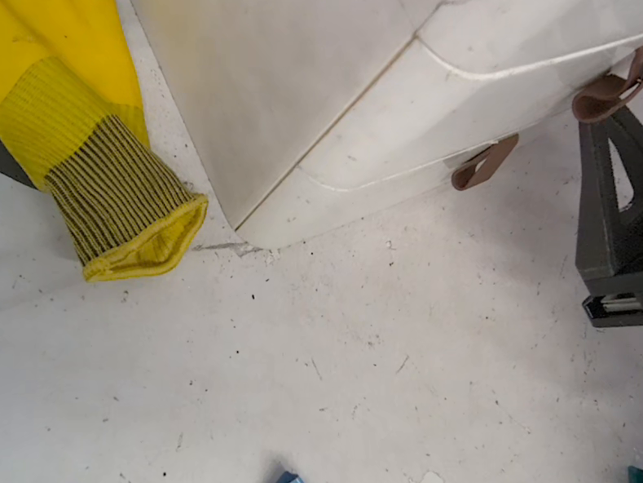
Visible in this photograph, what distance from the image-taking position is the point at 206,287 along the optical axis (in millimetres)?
274

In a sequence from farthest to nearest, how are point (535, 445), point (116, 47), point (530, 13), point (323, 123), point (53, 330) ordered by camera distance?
point (535, 445), point (116, 47), point (53, 330), point (323, 123), point (530, 13)

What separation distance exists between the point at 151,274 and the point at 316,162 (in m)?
0.092

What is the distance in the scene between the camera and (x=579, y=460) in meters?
0.360

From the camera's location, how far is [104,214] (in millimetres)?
226

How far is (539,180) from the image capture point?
1.376 ft

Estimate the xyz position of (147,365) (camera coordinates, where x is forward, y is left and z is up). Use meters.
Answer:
(0.248, 0.083, -0.055)

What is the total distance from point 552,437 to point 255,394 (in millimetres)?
203

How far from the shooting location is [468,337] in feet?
1.134

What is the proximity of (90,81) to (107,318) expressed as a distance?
107mm

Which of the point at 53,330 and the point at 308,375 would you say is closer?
the point at 53,330

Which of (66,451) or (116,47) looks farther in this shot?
(116,47)

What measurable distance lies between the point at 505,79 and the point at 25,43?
0.192 metres

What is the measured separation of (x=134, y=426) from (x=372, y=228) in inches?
6.83

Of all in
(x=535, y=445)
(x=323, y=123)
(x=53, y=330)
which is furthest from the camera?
(x=535, y=445)

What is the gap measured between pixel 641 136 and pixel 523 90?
91 millimetres

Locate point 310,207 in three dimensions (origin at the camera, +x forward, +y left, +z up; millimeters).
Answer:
(255, 7, 13)

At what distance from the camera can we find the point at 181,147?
29.2 cm

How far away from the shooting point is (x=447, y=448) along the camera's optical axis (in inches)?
12.37

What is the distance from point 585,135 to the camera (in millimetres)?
277

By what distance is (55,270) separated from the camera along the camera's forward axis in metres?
0.242

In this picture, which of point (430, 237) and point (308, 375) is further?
point (430, 237)

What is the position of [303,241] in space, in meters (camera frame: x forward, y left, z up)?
(0.310, 0.012, -0.002)
